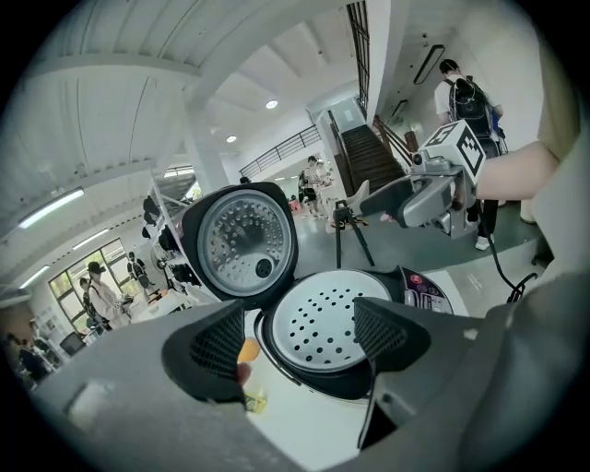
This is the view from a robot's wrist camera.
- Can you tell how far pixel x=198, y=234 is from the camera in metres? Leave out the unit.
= 0.202
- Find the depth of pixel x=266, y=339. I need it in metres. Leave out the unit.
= 0.222
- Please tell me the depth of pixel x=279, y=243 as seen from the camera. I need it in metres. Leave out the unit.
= 0.357
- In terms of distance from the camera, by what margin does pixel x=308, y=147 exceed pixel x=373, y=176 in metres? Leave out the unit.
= 2.278
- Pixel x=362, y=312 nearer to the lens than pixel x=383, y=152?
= yes
